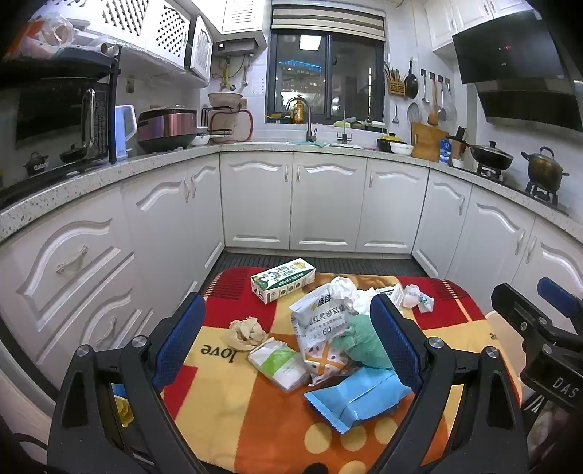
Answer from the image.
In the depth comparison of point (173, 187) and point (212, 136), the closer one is point (173, 187).
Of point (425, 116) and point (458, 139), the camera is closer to point (458, 139).
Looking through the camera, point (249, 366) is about 26.7 centimeters away.
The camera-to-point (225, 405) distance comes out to 20.8 centimeters.
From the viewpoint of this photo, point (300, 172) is 131.4 centimeters away.
